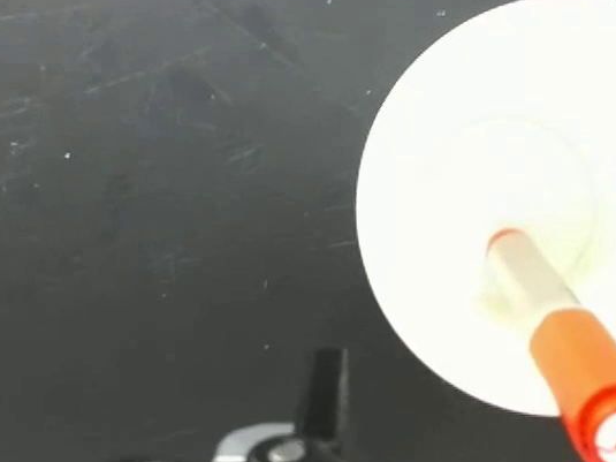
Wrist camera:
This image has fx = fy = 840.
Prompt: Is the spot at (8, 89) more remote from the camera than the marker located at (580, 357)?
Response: yes

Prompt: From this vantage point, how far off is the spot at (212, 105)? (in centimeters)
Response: 29.5 cm

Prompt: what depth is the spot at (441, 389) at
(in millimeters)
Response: 291 mm

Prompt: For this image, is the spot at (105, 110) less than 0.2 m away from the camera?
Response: no

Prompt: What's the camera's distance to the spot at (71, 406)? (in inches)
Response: 12.0 in

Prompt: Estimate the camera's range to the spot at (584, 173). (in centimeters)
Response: 26.5 cm

